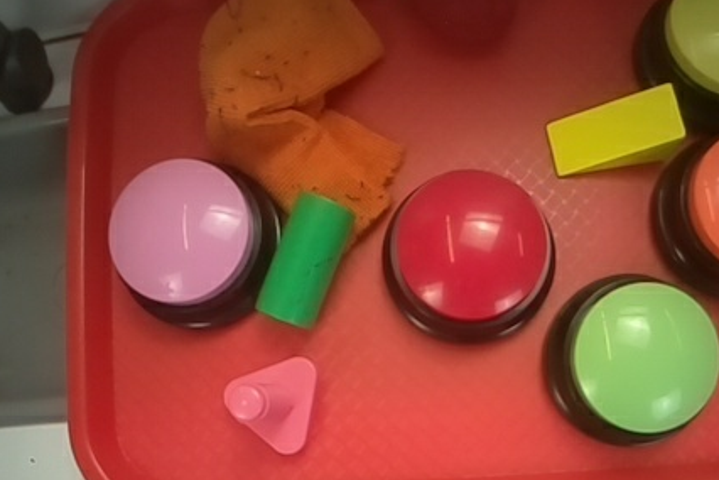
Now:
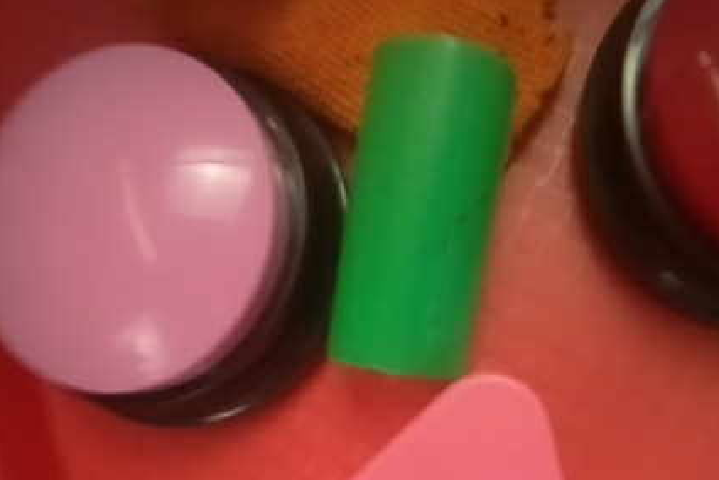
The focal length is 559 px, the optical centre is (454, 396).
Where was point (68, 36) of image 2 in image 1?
[171, 95]
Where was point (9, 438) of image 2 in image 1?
[91, 291]
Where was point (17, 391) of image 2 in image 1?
[101, 269]
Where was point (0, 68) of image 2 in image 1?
[129, 97]
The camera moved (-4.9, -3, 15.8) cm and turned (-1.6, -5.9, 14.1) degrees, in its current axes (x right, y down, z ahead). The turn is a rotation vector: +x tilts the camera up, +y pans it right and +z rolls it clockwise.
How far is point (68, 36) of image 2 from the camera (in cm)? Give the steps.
In image 1: (171, 95)
Lens distortion: too large to triangulate
Depth by eye ≈ 14.7 cm
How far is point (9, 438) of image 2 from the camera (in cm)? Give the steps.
In image 1: (91, 291)
Lens distortion: too large to triangulate
Depth by eye ≈ 14.1 cm
